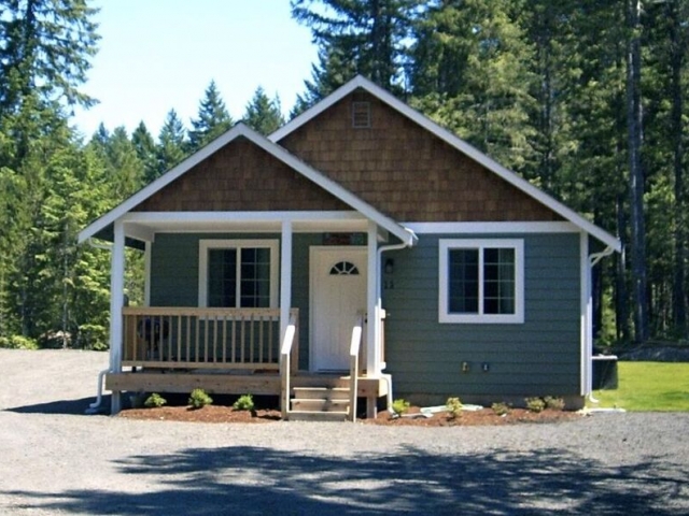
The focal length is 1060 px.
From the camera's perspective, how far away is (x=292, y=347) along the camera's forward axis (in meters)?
16.4

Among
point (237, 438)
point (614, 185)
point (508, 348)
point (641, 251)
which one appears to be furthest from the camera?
point (614, 185)

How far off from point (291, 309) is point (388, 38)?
1035 inches

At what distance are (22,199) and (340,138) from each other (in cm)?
2256

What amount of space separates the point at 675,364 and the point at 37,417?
1826 cm

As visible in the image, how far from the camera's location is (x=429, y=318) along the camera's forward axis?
1772 centimetres

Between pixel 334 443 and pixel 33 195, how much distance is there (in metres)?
28.0

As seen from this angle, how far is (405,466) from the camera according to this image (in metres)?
11.4

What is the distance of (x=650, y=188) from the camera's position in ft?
138

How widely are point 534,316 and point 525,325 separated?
0.20 m

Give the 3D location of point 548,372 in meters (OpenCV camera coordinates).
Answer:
(3.38, 1.90, 17.50)

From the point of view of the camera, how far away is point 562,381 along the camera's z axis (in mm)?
17438

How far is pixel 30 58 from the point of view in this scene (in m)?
43.0

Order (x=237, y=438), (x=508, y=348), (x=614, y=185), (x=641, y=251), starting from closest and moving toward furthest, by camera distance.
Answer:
(x=237, y=438)
(x=508, y=348)
(x=641, y=251)
(x=614, y=185)

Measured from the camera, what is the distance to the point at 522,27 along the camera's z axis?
4400 centimetres

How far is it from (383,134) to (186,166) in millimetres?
3764

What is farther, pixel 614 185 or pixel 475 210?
pixel 614 185

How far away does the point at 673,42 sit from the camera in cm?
3500

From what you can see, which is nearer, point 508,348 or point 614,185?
point 508,348

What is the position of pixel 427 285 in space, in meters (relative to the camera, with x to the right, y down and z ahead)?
(1.40, 0.46, 17.73)

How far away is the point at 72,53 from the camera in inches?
1737

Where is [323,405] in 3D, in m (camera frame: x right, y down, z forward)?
(-0.32, 2.24, 15.96)
